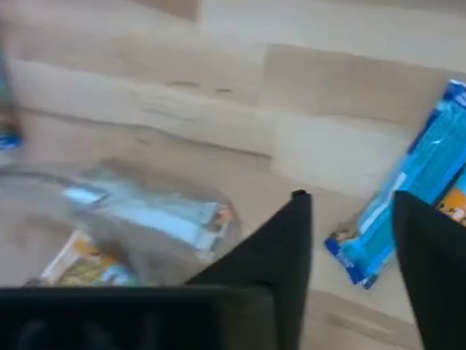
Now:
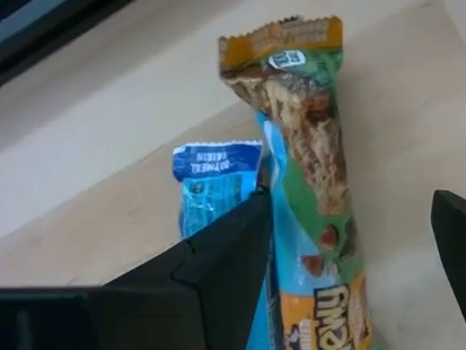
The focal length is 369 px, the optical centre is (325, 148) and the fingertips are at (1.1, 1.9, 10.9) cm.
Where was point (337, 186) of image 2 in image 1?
out of view
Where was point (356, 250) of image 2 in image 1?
out of view
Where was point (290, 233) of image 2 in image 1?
out of view
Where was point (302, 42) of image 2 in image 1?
out of view
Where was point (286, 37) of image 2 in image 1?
out of view
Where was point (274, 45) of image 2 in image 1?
out of view
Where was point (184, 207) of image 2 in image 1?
[442, 114]
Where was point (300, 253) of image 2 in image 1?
out of view
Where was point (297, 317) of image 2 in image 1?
[457, 205]
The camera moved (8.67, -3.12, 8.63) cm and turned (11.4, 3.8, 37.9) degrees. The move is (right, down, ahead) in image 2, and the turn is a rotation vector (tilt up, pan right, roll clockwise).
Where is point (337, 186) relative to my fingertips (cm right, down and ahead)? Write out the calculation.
In image 1: out of view, so can't triangulate
Estimated depth: about 11.2 cm
Right of the camera = (x - centre x) * depth / focal length = (337 - 325) * 11.2 / 369 = 0.4 cm
Down from the camera = (y - centre y) * depth / focal length = (186 - 148) * 11.2 / 369 = 1.2 cm
Offset = (right, down, depth) - fingertips = (0.4, 1.2, 11.2) - (1.1, 1.9, 10.9) = (-0.7, -0.7, 0.3) cm
If I closed now, would that point be between the fingertips? maybe
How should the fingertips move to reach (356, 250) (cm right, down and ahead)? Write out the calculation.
In image 1: out of view, so can't triangulate
Estimated depth: about 12.0 cm
Right of the camera = (x - centre x) * depth / focal length = (356 - 325) * 12.0 / 369 = 1.0 cm
Down from the camera = (y - centre y) * depth / focal length = (250 - 148) * 12.0 / 369 = 3.3 cm
Offset = (right, down, depth) - fingertips = (1.0, 3.3, 12.0) - (1.1, 1.9, 10.9) = (-0.1, 1.4, 1.1) cm
If I closed now, would that point be between the fingertips? maybe
